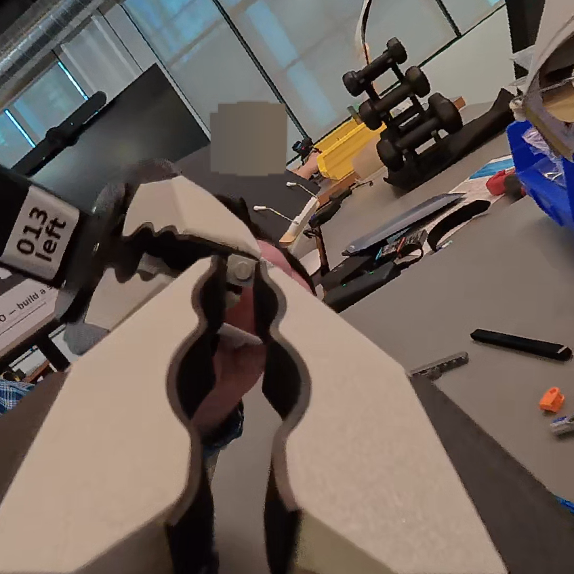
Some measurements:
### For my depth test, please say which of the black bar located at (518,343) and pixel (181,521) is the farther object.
The black bar located at (518,343).

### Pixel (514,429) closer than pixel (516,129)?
Yes.

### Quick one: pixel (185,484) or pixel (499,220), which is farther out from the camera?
Pixel (499,220).

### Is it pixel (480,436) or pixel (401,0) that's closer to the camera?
Pixel (480,436).

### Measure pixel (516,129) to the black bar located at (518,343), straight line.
Approx. 29.4 cm.

